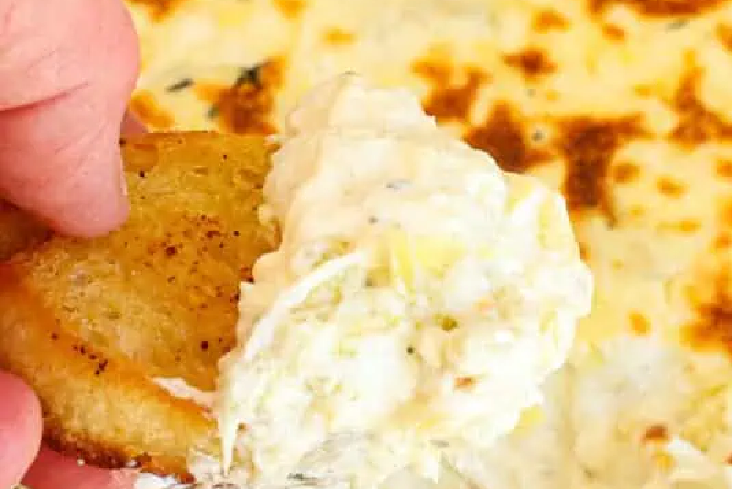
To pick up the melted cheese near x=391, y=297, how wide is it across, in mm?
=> ~39 millimeters
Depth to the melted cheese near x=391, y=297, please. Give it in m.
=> ~0.311 meters
